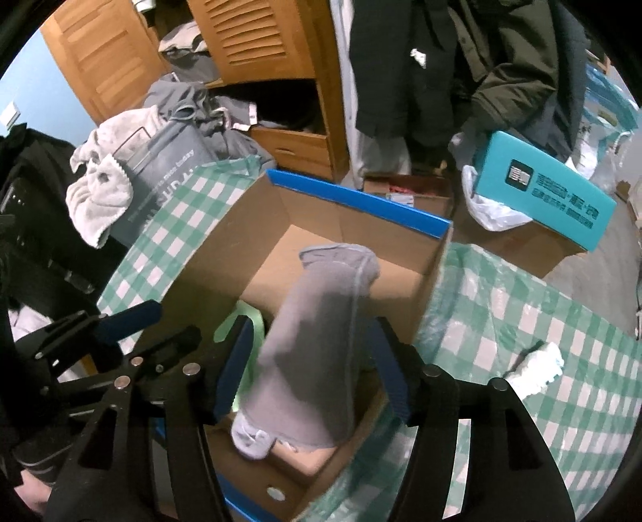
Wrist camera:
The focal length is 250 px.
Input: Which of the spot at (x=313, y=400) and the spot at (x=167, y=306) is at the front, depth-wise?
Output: spot at (x=313, y=400)
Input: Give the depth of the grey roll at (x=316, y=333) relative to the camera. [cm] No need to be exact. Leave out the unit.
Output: 21
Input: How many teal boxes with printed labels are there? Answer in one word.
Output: One
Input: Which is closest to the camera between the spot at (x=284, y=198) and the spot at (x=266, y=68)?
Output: spot at (x=284, y=198)
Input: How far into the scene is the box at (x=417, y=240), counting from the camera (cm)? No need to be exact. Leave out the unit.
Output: 24
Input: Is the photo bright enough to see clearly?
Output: Yes, the scene is well lit and most things are easy to make out.
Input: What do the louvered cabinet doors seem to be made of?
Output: Wood
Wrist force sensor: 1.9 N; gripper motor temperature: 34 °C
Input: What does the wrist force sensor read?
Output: The wrist force sensor reads 1.9 N.
